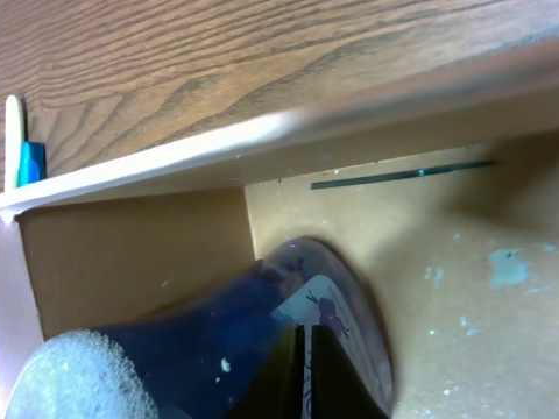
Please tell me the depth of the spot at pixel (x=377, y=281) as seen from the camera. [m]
about 0.145 meters
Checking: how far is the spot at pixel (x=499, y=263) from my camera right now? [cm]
about 12.2 centimeters
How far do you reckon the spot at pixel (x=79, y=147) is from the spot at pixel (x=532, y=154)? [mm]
about 237 millimeters
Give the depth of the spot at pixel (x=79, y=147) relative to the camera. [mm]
about 237 millimeters
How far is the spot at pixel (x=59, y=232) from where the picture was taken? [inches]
about 3.9 inches
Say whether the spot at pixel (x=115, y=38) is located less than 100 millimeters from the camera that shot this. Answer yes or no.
no
